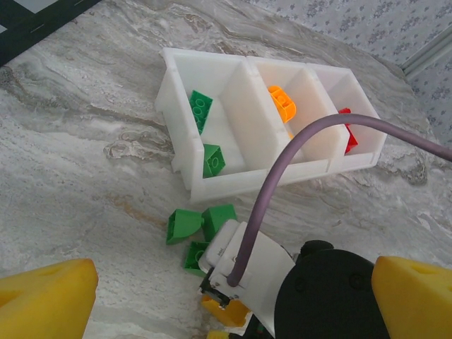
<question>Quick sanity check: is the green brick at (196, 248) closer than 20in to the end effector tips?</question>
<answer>Yes</answer>
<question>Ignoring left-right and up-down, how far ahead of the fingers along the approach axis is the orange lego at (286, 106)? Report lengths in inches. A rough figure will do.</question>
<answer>15in</answer>
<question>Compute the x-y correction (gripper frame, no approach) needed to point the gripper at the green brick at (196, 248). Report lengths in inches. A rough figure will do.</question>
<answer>Left: 2in, then down: 5in</answer>
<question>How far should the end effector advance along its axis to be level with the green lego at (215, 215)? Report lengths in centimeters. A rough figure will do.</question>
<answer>19cm</answer>
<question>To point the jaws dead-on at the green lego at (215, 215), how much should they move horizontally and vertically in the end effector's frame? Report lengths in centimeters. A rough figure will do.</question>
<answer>Left: 2cm, then down: 11cm</answer>
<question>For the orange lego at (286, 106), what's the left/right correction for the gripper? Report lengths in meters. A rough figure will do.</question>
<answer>Right: 0.09m</answer>
